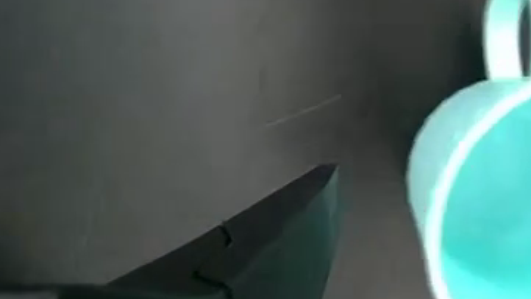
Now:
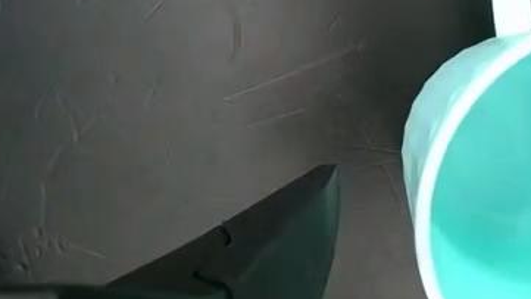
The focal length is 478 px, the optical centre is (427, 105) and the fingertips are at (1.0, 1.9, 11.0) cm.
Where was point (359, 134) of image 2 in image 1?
[367, 161]
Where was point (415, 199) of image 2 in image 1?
[424, 220]
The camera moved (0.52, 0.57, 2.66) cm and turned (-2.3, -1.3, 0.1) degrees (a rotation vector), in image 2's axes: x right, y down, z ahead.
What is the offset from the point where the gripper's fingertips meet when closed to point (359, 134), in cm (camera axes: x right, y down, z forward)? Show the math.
In image 1: (367, 161)
Lens distortion: small
With the camera's turn undone = (367, 161) rotated by (2.3, 1.3, -0.1) degrees = (378, 142)
Parallax in x = 378 - 359 = 19 px
Pixels from centre = 378 - 427 = -49 px
Depth = (focal length * move right - pixels from centre * move ahead) / parallax = (478 * 0.52 - (-49) * 2.66) / 19 = (248.56 - (-130.34)) / 19 = 378.9 / 19 = 19.9 cm
Right of the camera = (x - centre x) * depth / focal length = (359 - 427) * 19.9 / 478 = -2.8 cm
Down from the camera = (y - centre y) * depth / focal length = (134 - 105) * 19.9 / 478 = 1.2 cm
From the fingertips = (right, down, depth) - fingertips = (-2.8, 1.2, 19.9) - (1.0, 1.9, 11.0) = (-3.8, -0.7, 8.9) cm
Would the fingertips close on that exact spot? no
